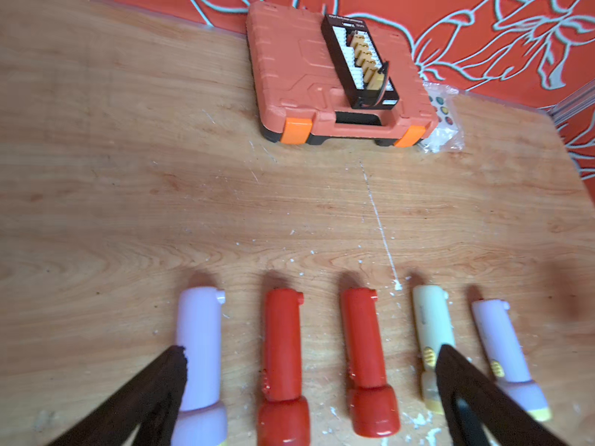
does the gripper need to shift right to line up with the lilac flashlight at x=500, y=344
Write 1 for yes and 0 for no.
1

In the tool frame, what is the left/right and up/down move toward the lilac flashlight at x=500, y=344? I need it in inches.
right by 9.1 inches, down by 7.0 inches

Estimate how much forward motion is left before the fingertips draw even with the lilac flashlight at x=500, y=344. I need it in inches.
5.5 inches

